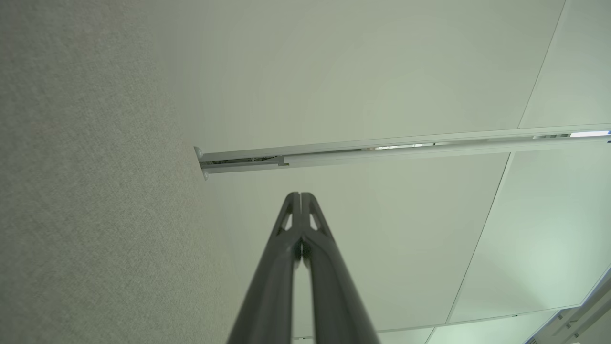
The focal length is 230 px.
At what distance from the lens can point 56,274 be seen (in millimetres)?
134

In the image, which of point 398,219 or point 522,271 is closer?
point 398,219

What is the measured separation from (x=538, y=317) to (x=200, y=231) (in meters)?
2.111

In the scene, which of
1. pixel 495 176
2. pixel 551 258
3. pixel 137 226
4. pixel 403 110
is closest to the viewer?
pixel 137 226

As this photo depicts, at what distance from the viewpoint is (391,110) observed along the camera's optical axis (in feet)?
2.298

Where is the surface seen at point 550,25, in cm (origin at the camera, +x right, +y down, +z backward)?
(69.7, -44.3, -61.2)

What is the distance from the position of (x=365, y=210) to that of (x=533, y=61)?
2.254 ft

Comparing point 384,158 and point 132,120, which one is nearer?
point 132,120

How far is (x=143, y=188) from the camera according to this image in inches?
8.97

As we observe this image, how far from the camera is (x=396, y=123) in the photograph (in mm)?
722

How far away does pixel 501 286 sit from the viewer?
1176 mm

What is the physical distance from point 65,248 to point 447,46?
835 millimetres

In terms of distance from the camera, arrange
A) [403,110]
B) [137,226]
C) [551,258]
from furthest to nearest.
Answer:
1. [551,258]
2. [403,110]
3. [137,226]

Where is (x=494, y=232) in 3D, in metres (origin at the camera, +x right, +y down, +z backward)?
(0.809, 0.225, -0.974)

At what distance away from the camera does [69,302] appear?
0.459 ft

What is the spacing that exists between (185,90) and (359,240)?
0.798 m

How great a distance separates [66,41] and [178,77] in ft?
1.671

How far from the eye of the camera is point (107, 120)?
189 mm

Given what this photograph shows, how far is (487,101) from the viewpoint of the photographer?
70.7 cm

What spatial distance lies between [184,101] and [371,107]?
1.750 feet

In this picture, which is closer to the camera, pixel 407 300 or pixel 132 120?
pixel 132 120

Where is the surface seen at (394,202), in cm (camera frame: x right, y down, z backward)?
(32.5, 8.1, -86.2)

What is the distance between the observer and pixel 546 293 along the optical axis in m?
1.248
